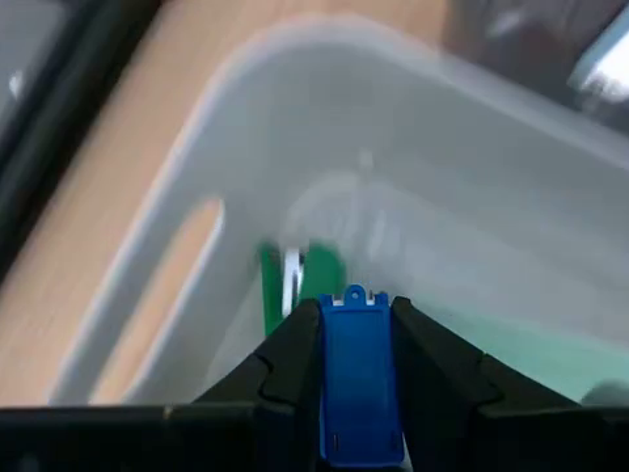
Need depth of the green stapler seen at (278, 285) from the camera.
I'd say 14 cm.
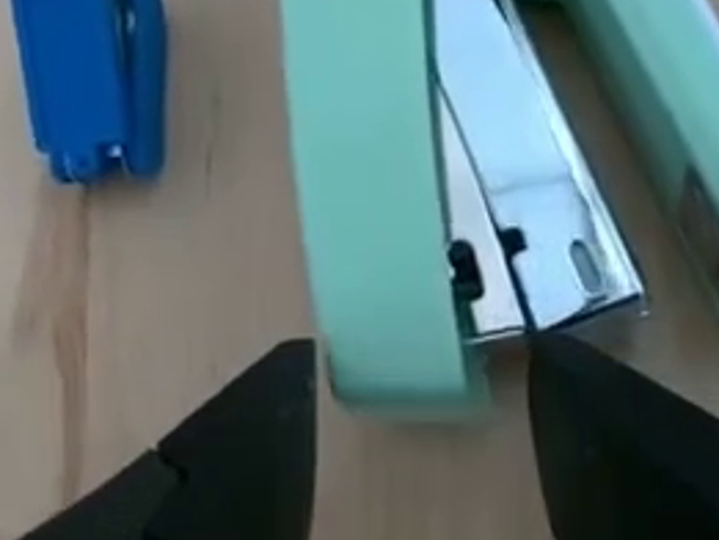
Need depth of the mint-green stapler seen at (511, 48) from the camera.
I'd say 12 cm.
